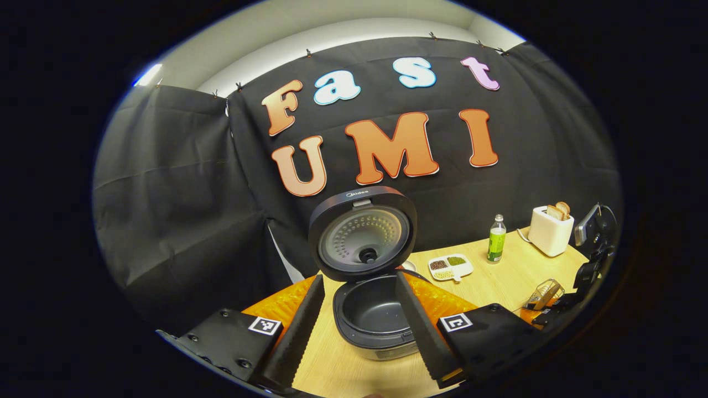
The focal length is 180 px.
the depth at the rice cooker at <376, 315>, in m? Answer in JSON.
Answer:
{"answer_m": 0.366}
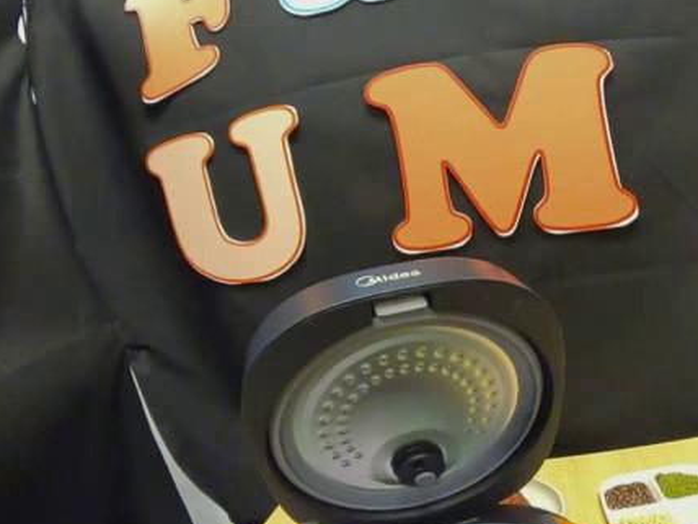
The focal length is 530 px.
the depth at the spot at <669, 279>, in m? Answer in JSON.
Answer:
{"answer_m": 0.651}
